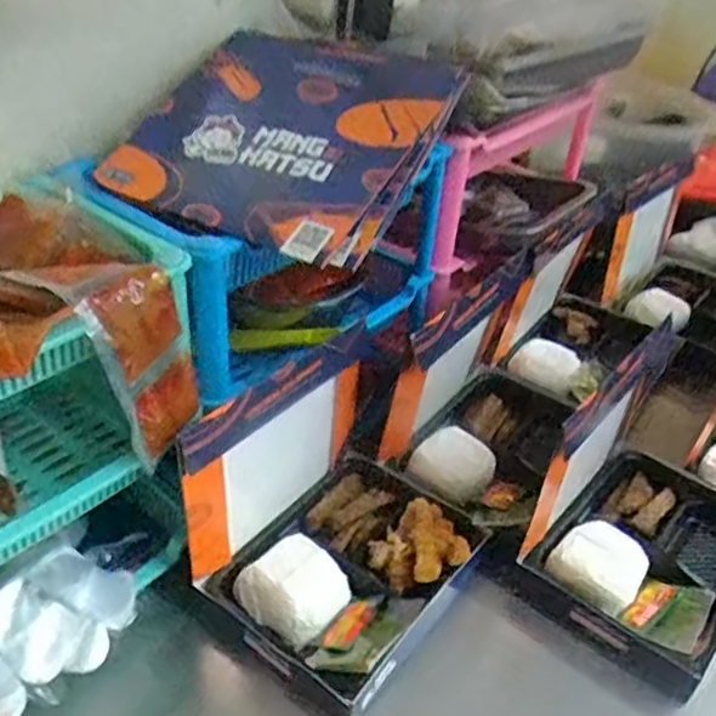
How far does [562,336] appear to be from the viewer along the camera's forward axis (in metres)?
0.982

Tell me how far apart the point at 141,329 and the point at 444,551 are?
1.116 ft

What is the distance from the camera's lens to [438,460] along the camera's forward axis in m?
0.768

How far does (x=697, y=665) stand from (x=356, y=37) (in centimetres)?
63.8

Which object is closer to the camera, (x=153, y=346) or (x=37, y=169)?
(x=153, y=346)

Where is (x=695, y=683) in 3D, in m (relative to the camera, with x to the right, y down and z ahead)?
(0.299, 0.288, 0.669)

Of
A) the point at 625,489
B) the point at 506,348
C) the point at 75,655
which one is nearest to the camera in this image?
the point at 75,655

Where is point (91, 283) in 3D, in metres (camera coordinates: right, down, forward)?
(-0.165, -0.046, 0.469)

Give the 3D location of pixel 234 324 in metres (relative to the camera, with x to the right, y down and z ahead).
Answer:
(-0.113, -0.031, 0.694)

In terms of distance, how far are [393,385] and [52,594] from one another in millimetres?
338

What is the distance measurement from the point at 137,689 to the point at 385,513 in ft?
0.909

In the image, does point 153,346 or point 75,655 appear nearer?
point 153,346

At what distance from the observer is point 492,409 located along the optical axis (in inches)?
34.69

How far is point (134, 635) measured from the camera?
68.2cm

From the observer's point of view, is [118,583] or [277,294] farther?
[277,294]

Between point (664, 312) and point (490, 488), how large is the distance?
1.441ft

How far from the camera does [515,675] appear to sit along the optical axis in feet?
2.297

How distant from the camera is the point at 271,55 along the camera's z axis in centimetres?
65.9

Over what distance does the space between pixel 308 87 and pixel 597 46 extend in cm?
59.8

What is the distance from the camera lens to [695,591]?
2.242 ft

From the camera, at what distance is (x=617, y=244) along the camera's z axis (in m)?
1.019

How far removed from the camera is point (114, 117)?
25.35 inches

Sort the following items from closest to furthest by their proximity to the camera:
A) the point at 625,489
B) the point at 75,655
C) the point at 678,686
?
1. the point at 75,655
2. the point at 678,686
3. the point at 625,489
